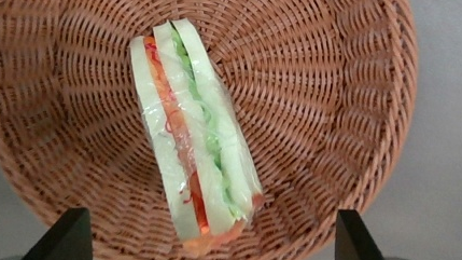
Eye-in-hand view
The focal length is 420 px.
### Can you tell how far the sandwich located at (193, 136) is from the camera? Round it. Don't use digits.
twenty-four centimetres

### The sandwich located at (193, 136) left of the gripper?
yep

